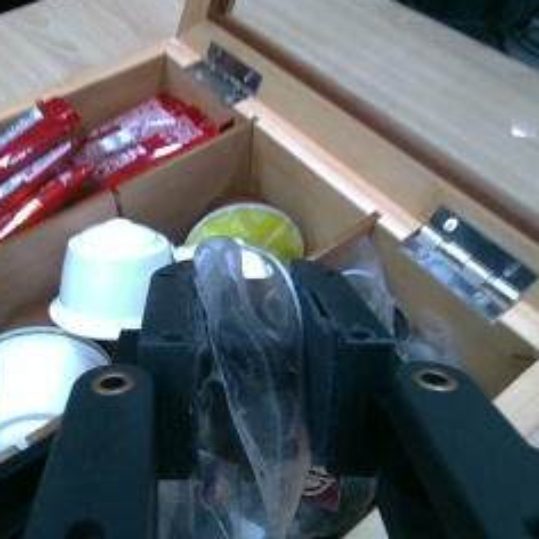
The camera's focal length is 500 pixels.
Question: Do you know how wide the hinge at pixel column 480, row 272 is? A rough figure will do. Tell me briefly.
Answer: Around 2 centimetres, I'd say.

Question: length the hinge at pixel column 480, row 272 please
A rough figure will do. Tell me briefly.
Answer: It's about 4 centimetres long.

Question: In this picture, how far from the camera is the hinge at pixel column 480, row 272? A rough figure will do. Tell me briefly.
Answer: The hinge at pixel column 480, row 272 sits about 16 centimetres away.

